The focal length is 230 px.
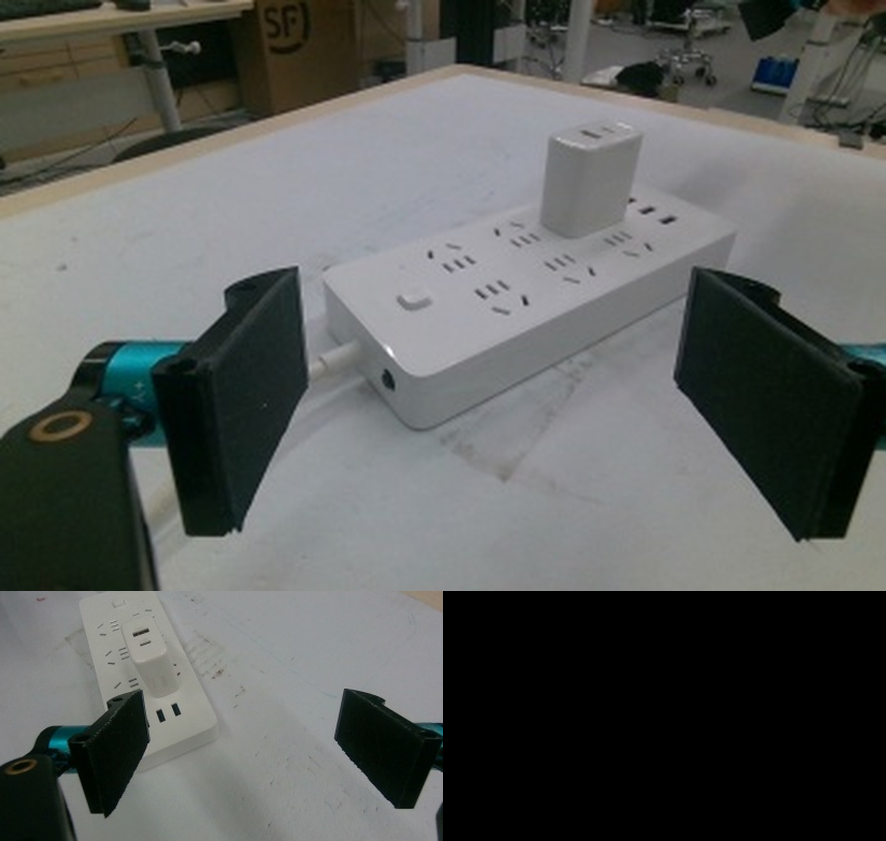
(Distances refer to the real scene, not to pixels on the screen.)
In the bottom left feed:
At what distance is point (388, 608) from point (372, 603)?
0.066ft

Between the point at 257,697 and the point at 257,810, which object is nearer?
the point at 257,810

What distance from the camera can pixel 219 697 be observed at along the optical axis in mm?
242

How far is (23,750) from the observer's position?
0.732ft

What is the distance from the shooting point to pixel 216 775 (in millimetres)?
207

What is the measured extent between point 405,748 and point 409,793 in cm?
1.4

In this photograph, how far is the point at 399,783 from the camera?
2.87 inches

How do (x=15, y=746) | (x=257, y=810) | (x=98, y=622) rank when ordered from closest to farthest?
(x=257, y=810)
(x=15, y=746)
(x=98, y=622)

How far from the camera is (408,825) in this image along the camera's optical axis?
0.608 feet

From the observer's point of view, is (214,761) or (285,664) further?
(285,664)

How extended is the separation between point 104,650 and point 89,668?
0.142ft

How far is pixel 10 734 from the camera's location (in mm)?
231

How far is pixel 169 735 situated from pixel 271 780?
96 millimetres

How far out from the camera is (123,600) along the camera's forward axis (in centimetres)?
26.6

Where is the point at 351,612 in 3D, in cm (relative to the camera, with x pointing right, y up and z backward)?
(16.3, 13.0, -29.0)

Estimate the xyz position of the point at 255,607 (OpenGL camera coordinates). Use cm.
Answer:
(4.4, 13.9, -29.8)

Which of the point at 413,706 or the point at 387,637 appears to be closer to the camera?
the point at 413,706

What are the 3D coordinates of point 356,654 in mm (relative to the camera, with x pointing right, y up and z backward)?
(152, 69, -261)

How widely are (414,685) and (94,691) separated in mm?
338

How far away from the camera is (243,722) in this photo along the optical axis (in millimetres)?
229

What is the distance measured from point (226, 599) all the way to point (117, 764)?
287 millimetres

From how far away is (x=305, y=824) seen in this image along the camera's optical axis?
188mm

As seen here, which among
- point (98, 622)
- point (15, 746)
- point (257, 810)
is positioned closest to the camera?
point (257, 810)
